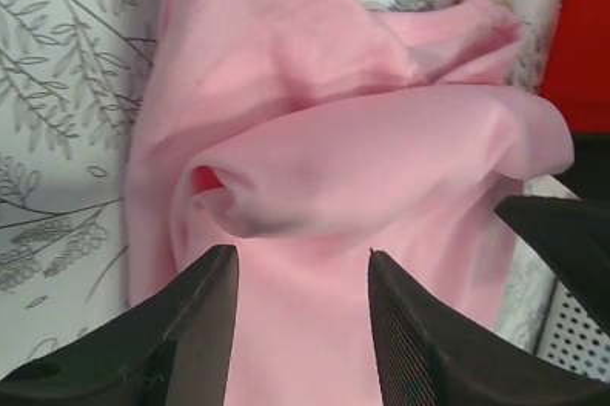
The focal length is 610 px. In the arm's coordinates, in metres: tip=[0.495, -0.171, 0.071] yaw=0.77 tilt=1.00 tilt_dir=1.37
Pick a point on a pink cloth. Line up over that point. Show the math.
Pink cloth: pixel (318, 131)
Spot straight below the gripper: (243, 242)
Gap right in the image ≈ 0.034 m
Gap up in the image ≈ 0.022 m
Image right, in the arm's axes = (cos(yaw), sin(yaw)) = (cos(0.77), sin(0.77)) = (0.718, 0.696)
Image up, in the arm's axes = (-sin(yaw), cos(yaw)) = (-0.696, 0.718)
Move = gap right × image right + gap up × image up = 0.034 × (0.718, 0.696) + 0.022 × (-0.696, 0.718) = (0.009, 0.039) m
New position = tip + move = (0.495, -0.171) + (0.009, 0.039) = (0.504, -0.132) m
Length of the move = √(0.009² + 0.039²) = 0.040 m
Lined up before moving (within 0.02 m)? 0.040 ≥ 0.02, so no
